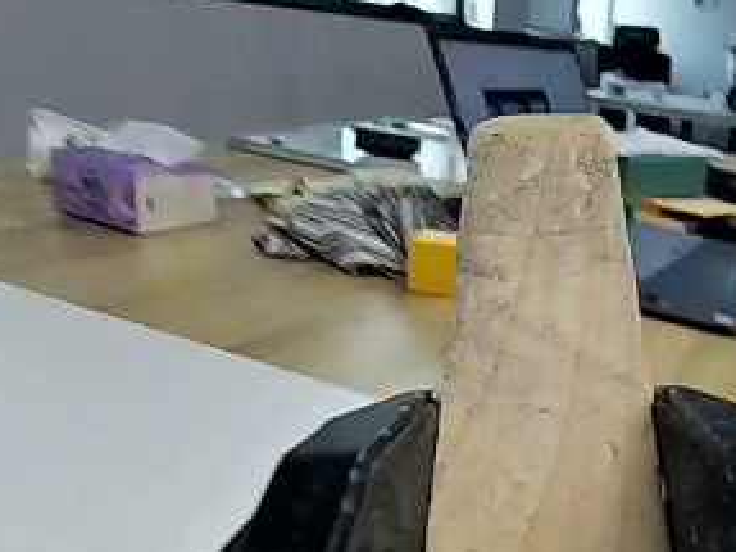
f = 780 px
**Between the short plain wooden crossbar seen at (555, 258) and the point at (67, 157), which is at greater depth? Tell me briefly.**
The point at (67, 157) is the more distant one.

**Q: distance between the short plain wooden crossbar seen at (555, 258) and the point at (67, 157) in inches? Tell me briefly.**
Just about 32.3 in.

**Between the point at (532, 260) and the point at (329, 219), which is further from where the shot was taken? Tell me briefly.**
I think the point at (329, 219).

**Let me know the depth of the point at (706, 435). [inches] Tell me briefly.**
Its depth is about 2.9 in.

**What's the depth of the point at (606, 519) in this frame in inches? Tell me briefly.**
Close to 3.2 in.

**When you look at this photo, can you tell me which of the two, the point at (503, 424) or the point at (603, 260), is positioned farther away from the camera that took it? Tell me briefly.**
The point at (603, 260), I'd say.

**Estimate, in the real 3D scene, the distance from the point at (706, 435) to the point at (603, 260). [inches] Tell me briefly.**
roughly 2.1 in

